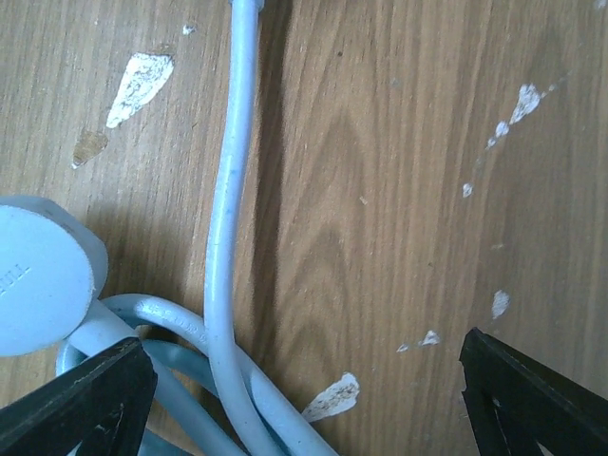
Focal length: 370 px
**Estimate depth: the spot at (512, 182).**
Approximately 0.121 meters.

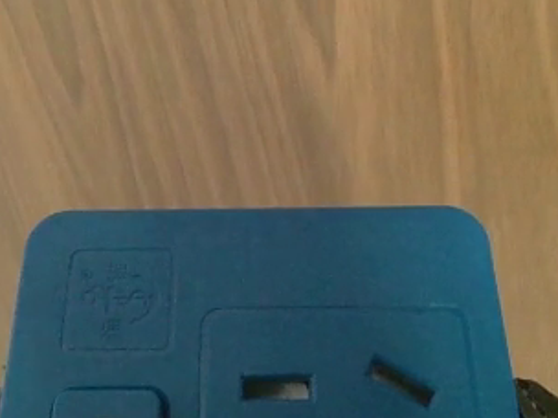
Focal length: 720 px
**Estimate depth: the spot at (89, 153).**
Approximately 0.232 meters.

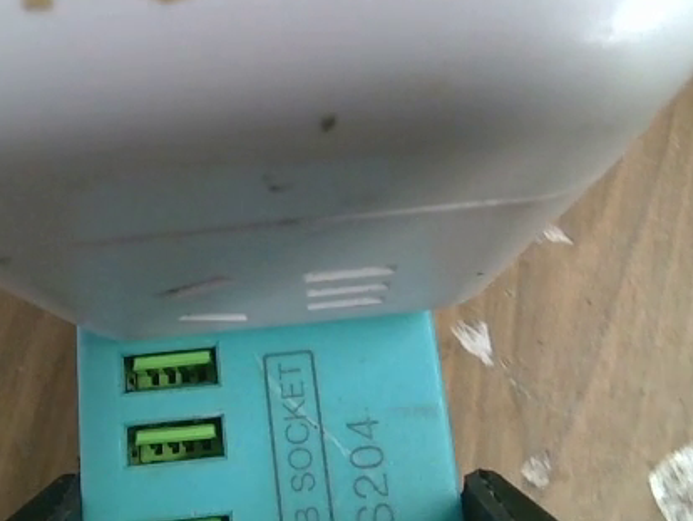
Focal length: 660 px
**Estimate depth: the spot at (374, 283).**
Approximately 0.076 meters.

